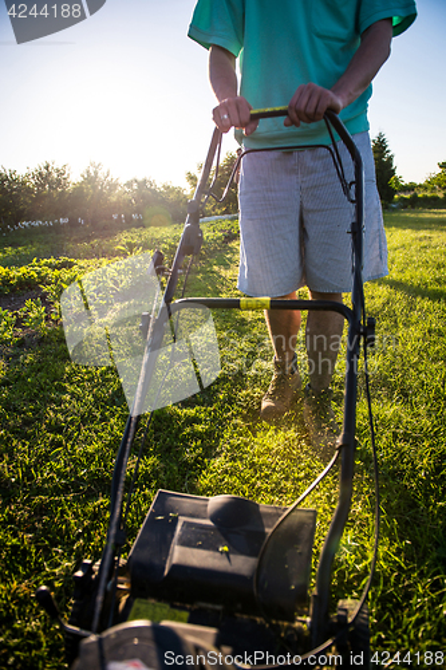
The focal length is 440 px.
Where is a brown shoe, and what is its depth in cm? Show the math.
Location: (320, 418)
Edges: (308, 385), (326, 448)
Span in pixels = sqrt((326 - 308)**2 + (448 - 385)**2) = 66 px
Actual span ~ 18.3 cm
Distance from the camera = focal length * actual span / span in pixels = 440 * 18.3 / 66 = 122.0 cm
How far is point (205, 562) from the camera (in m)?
0.726
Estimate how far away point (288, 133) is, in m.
1.101
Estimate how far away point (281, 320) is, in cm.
130.5
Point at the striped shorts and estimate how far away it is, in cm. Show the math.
Location: (304, 221)
Edges: (272, 296), (356, 134)
Span in pixels = sqrt((356 - 272)**2 + (296 - 134)**2) = 182 px
Actual span ~ 47.3 cm
Distance from the camera = focal length * actual span / span in pixels = 440 * 47.3 / 182 = 114.4 cm
